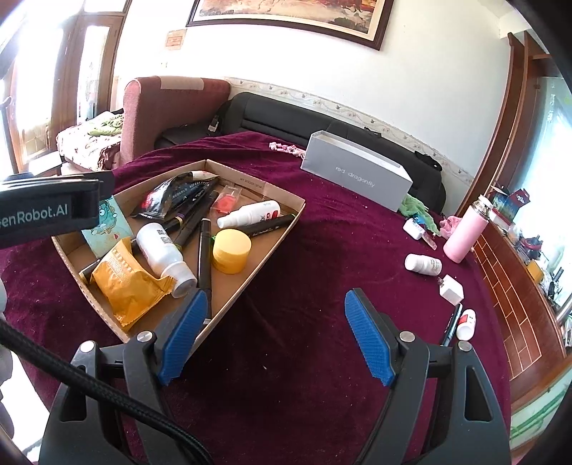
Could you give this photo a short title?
Robot gripper over a cluttered table

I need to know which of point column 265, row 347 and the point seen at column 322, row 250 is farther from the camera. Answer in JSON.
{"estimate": "point seen at column 322, row 250"}

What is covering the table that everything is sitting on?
The table is covered with a dark maroon cloth.

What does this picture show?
A gripper with blue-tipped fingers reaches over a table with a dark red cloth, where an open box of assorted items sits near a grey box, a pink bottle and other small things.

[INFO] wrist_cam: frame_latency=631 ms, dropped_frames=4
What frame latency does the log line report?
The log line reports a frame latency of 631 ms.

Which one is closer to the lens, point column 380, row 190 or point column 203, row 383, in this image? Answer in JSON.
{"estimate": "point column 203, row 383"}

